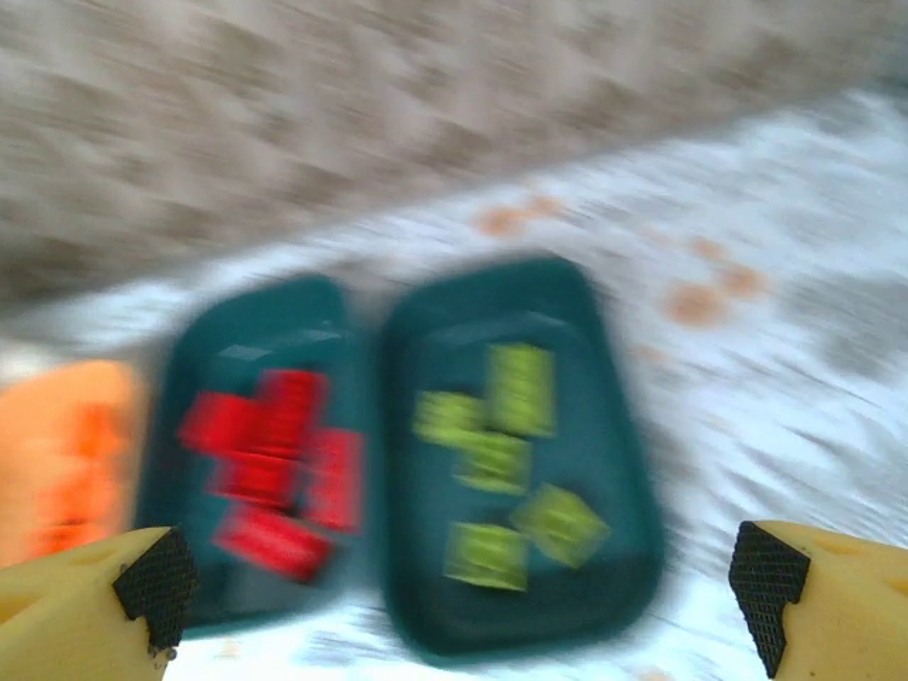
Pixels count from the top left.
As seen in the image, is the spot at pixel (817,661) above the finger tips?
nope
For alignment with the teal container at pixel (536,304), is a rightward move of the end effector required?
yep
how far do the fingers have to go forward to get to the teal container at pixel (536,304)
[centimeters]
approx. 31.7 centimeters
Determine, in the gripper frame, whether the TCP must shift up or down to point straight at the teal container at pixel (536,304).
down
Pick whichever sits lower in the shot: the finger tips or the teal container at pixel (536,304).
the finger tips
